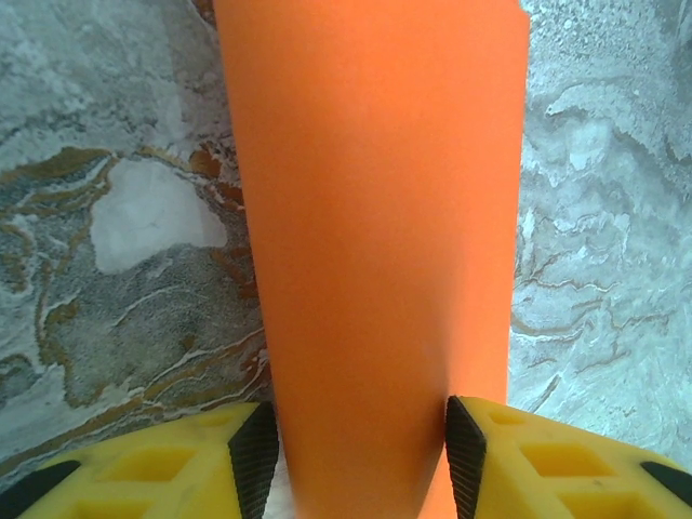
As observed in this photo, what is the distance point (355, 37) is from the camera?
0.207 feet

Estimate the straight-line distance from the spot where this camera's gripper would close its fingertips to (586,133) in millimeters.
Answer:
115

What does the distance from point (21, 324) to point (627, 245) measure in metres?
0.19

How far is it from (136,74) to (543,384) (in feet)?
0.52

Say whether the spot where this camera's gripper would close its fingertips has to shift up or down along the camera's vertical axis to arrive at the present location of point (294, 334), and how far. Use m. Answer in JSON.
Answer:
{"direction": "up", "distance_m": 0.021}

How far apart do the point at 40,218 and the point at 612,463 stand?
9.2 centimetres

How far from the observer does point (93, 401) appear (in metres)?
0.07

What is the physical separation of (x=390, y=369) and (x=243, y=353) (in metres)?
0.03

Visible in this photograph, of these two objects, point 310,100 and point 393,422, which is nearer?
point 310,100

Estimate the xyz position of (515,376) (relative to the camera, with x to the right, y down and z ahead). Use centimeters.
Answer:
(5.6, 4.0, 14.5)

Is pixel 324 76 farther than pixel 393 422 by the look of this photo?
No

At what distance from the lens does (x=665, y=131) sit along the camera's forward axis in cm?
16.5

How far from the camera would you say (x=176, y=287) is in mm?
76

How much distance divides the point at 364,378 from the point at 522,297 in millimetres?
77

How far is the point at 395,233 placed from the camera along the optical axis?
0.08m

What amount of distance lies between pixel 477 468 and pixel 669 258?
182 millimetres

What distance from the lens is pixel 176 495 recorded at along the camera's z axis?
5.4 centimetres

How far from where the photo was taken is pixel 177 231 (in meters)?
0.07

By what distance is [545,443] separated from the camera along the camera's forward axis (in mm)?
68

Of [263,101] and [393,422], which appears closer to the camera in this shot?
[263,101]

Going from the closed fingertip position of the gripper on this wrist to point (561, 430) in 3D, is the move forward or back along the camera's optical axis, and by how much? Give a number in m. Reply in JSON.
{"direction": "back", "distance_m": 0.022}

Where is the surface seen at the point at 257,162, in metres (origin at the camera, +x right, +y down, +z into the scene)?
(-0.015, -0.016, 0.069)

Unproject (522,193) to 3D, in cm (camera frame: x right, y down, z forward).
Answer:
(5.0, -2.0, 12.4)

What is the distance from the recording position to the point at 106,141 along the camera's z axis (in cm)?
6.5

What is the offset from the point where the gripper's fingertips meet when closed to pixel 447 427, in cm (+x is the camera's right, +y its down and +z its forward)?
(2.0, 0.3, 0.3)
